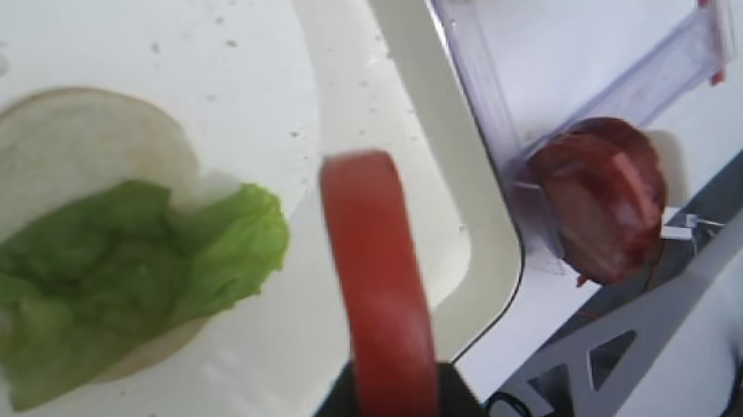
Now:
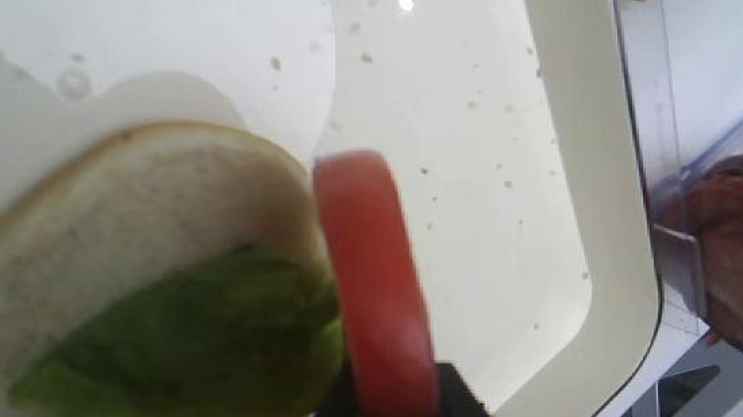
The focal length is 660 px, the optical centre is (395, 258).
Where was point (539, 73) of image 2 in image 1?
[389, 56]
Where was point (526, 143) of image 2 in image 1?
[385, 113]
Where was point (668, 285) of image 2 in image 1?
[528, 231]
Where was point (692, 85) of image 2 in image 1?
[539, 67]
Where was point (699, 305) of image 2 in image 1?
[556, 246]
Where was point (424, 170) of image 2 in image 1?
[294, 133]
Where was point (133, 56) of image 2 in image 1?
[37, 41]
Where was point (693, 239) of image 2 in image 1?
[538, 187]
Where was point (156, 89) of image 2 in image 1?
[57, 66]
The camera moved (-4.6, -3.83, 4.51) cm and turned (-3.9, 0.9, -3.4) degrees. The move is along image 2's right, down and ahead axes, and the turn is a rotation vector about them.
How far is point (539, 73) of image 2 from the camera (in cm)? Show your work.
Same point in image 1: (389, 56)
Lens distortion: small
With the camera's turn undone = (389, 56) rotated by (3.9, -0.9, 3.4) degrees = (392, 5)
Parallax in x = 392 - 539 = -147 px
Pixels from centre = 392 - 395 = -3 px
Depth = (focal length × move right - pixels from centre × move ahead) / parallax = (660 × (-4.6) - (-3) × 4.51) / (-147) = (-3036 - (-13.53)) / (-147) = -3022.47 / (-147) = 20.6 cm
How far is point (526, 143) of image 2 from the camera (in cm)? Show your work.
Same point in image 1: (385, 113)
Lens distortion: small
With the camera's turn undone = (385, 113) rotated by (3.9, -0.9, 3.4) degrees = (384, 64)
Parallax in x = 384 - 526 = -142 px
Pixels from centre = 384 - 395 = -11 px
Depth = (focal length × move right - pixels from centre × move ahead) / parallax = (660 × (-4.6) - (-11) × 4.51) / (-142) = (-3036 - (-49.61)) / (-142) = -2986.39 / (-142) = 21.0 cm
